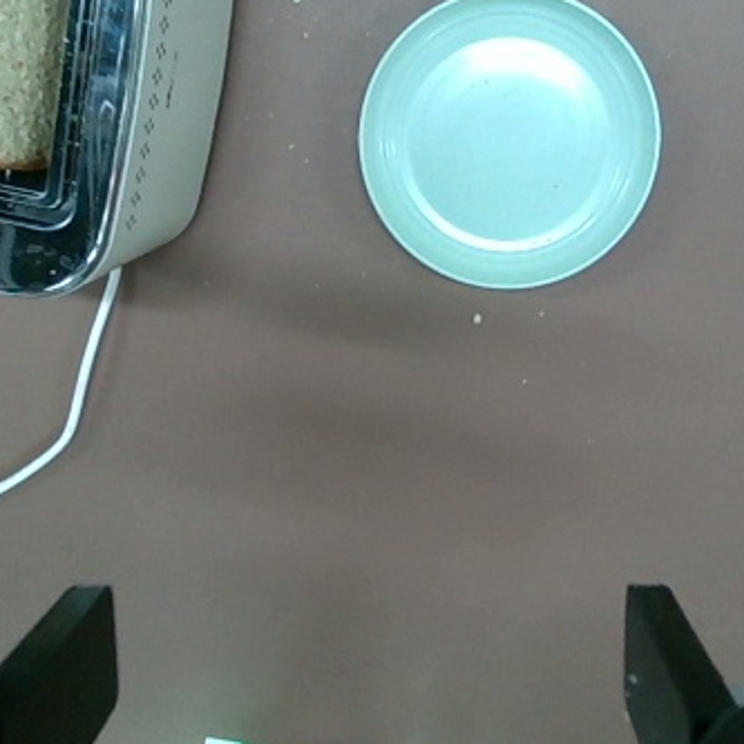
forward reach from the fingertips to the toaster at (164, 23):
29.8 centimetres.
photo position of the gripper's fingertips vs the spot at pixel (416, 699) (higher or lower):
Higher.
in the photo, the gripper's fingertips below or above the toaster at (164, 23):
Below.
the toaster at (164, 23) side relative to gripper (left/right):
Left.
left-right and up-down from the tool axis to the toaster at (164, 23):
12.7 centimetres left / 16.7 centimetres up.
